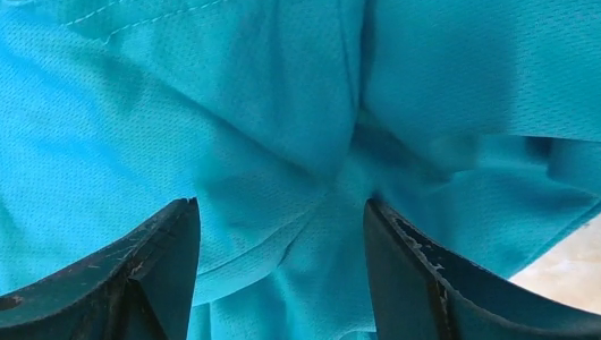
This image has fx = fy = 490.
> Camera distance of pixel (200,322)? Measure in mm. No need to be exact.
About 191 mm
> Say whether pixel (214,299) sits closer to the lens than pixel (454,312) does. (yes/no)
No
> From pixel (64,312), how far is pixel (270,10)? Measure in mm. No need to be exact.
About 80 mm
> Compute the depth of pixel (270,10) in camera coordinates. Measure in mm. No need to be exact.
About 117 mm
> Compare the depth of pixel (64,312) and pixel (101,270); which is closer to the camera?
Pixel (64,312)
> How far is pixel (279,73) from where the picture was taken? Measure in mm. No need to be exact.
About 123 mm
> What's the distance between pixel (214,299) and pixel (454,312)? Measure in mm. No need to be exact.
About 121 mm
